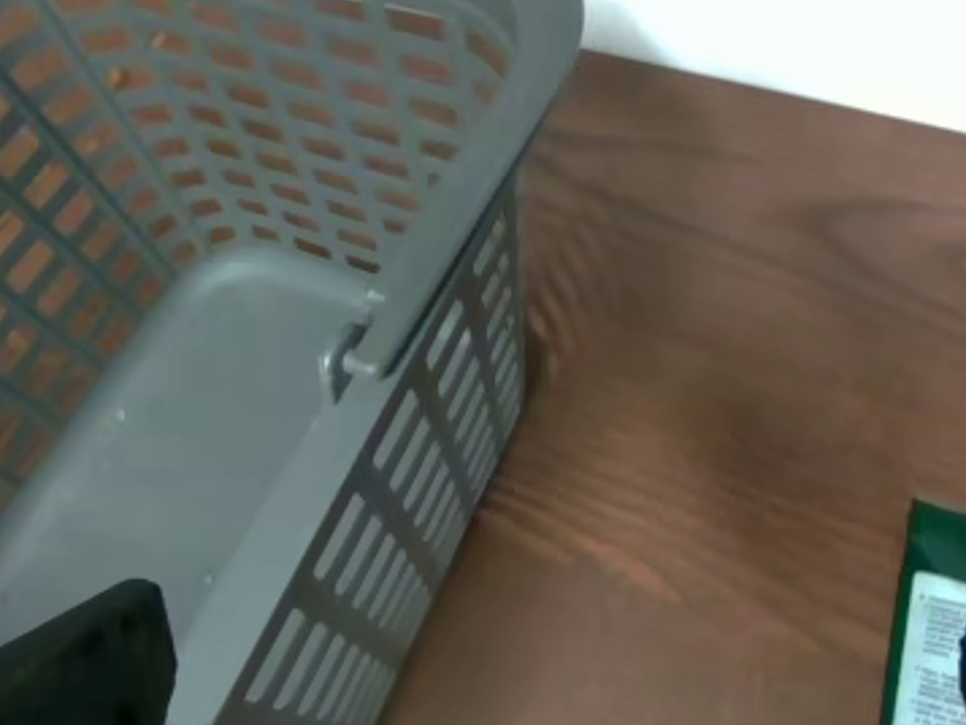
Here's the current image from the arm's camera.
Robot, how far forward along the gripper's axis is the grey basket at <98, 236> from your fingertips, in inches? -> about 14.3 in
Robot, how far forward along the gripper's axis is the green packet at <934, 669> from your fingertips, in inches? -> about 8.9 in
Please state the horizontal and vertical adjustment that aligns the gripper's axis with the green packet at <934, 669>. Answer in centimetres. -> right 17.5 cm and down 25.8 cm
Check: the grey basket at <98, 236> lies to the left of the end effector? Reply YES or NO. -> YES
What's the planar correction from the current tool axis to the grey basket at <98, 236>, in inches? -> left 9.7 in and down 3.6 in
